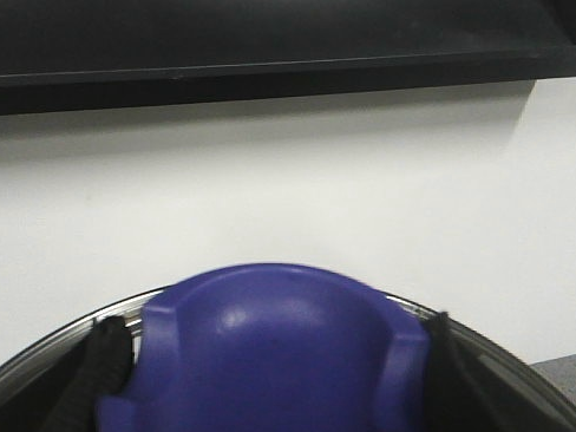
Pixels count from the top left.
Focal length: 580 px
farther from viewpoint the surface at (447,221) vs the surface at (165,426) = The surface at (447,221).
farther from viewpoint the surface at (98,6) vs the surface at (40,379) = The surface at (98,6).
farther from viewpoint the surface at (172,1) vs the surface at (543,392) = The surface at (172,1).
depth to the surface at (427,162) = 0.49 meters.
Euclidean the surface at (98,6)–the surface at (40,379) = 0.30 meters.
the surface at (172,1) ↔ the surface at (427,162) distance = 0.25 meters.
